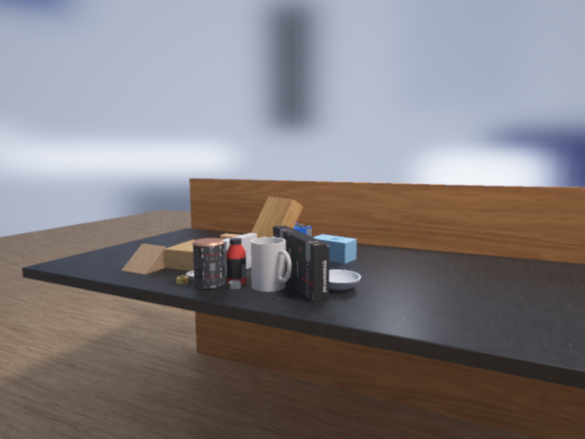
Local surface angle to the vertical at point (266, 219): 32 deg
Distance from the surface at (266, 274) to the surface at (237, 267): 8.7 cm
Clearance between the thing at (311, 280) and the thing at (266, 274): 1.1 cm
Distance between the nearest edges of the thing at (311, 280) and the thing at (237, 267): 9.1 cm
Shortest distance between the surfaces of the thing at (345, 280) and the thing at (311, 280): 1.0 cm
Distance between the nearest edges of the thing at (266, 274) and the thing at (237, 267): 2.2 cm
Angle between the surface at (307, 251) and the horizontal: 90 deg
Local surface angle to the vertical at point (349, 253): 0 deg
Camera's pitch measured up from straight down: 81 deg
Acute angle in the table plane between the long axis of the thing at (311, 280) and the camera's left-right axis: 68 deg
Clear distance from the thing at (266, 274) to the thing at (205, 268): 6.5 cm
